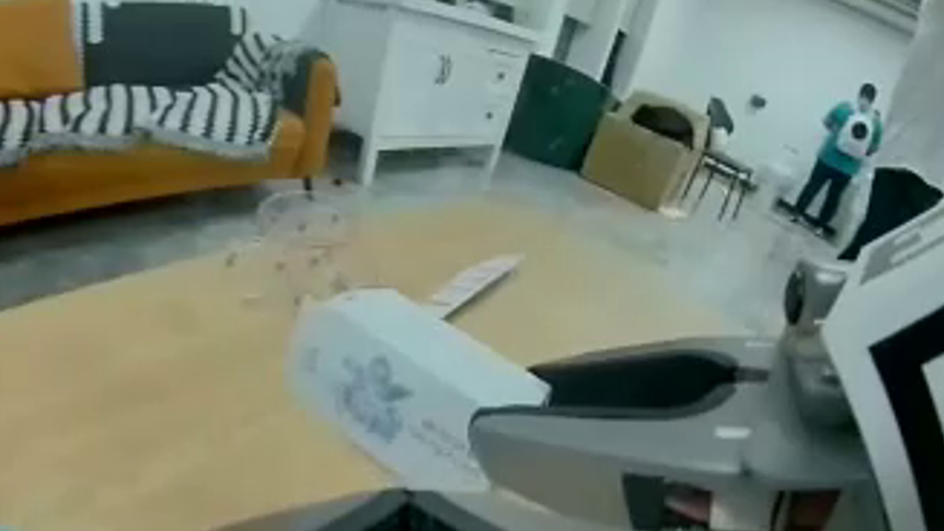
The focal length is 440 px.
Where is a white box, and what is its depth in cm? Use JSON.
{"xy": [402, 382], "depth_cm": 18.0}
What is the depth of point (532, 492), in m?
0.137
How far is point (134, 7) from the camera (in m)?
1.268
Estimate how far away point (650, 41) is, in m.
3.949
